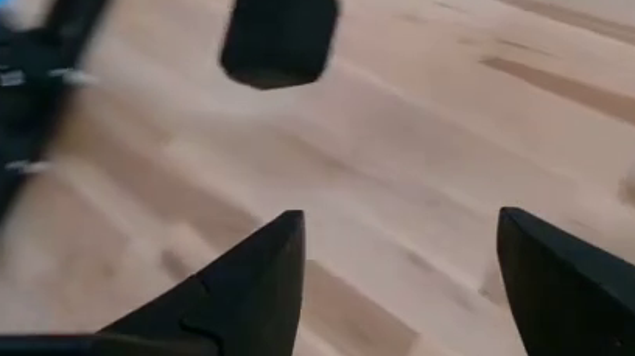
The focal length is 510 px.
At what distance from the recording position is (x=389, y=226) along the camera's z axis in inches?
13.98

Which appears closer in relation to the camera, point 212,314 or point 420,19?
point 212,314

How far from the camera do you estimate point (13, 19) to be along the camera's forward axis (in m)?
0.635

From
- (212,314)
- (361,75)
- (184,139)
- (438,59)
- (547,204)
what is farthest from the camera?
(184,139)

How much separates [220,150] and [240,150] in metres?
0.022

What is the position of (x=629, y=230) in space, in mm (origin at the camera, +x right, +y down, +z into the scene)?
(181, 31, 280)

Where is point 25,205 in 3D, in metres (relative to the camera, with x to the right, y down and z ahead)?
(-0.312, 0.029, 0.570)

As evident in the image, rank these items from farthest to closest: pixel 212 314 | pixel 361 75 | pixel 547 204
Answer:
1. pixel 361 75
2. pixel 547 204
3. pixel 212 314

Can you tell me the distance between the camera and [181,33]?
486mm

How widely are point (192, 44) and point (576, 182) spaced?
35.3 cm

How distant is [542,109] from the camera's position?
312 millimetres

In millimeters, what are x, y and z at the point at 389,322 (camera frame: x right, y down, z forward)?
(50, 98, 346)

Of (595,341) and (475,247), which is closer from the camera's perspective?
(595,341)

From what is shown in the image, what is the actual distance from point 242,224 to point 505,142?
217 mm

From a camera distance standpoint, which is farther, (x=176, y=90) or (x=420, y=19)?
(x=176, y=90)

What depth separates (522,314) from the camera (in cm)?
9.3

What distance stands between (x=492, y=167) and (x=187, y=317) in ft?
0.956

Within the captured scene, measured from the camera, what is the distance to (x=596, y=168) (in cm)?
29.2

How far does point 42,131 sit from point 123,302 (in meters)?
0.215

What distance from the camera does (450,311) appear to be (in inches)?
12.86

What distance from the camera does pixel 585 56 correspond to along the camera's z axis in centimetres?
30.2

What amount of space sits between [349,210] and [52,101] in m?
0.367

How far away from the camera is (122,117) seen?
1.683ft
